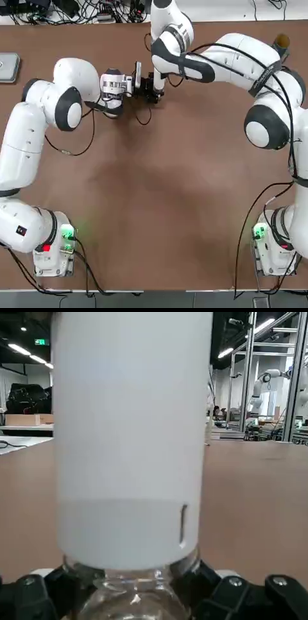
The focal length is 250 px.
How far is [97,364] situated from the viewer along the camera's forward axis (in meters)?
0.086

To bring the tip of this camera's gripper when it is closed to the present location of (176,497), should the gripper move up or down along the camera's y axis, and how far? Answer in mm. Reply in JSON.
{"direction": "up", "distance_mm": 40}

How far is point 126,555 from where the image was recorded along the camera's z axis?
0.321 feet

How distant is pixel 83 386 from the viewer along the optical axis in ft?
0.291

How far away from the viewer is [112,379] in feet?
0.283

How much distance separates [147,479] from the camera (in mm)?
94

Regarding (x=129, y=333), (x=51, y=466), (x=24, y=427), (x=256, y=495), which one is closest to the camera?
(x=129, y=333)

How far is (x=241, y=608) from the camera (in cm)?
9.3

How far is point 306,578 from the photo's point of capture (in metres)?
0.211

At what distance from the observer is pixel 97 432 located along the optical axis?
9.0cm

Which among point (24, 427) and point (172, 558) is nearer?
point (172, 558)

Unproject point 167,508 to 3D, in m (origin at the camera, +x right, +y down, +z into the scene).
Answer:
(0.005, 0.017, 0.099)

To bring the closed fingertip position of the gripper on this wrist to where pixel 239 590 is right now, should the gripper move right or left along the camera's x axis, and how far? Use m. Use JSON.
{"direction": "right", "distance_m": 0.043}

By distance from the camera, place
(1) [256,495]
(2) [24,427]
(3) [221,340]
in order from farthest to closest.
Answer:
(2) [24,427]
(1) [256,495]
(3) [221,340]

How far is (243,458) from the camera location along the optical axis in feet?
2.608

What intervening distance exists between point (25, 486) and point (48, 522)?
0.175 meters

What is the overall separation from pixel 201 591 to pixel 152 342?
0.093 metres

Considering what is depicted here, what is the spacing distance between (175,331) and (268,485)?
1.554 ft

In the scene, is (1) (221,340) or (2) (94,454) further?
(1) (221,340)

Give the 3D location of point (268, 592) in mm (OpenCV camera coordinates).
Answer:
(44, 48, 93)

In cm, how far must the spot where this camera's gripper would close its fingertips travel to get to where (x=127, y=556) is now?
6.0

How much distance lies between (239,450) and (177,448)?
3.086ft

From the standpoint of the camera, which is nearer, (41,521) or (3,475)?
(41,521)

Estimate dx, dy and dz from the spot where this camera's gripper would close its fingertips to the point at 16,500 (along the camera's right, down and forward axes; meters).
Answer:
(-0.196, -0.001, 0.211)

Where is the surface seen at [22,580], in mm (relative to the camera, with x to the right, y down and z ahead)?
(-54, 47, 101)

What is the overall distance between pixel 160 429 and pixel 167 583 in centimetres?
6.5

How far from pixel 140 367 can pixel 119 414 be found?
18mm
